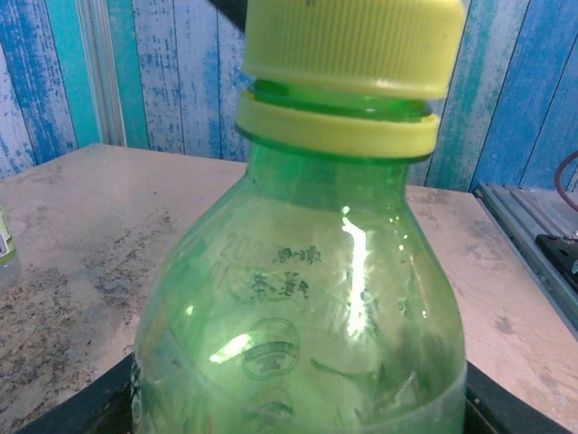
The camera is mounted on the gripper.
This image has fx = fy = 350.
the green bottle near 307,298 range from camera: 2.3 in
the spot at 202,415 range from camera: 2.1 in
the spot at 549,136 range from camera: 23.3 in
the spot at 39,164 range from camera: 23.0 in
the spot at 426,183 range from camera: 26.2 in
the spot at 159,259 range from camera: 14.2 in
